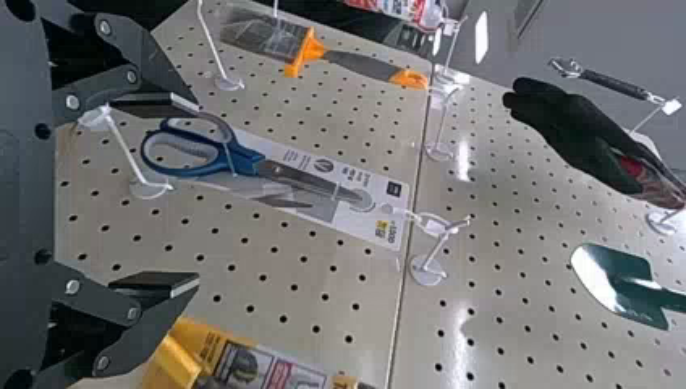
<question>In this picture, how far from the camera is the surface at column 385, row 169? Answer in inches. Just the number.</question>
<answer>16.7</answer>
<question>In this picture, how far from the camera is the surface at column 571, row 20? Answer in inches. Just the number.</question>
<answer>58.8</answer>
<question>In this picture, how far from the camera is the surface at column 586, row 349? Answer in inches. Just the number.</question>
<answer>13.2</answer>
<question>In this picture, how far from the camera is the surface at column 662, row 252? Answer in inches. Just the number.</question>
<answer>17.2</answer>
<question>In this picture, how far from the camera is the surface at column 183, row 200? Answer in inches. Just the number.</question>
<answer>13.3</answer>
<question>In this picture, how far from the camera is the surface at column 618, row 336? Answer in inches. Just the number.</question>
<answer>13.8</answer>
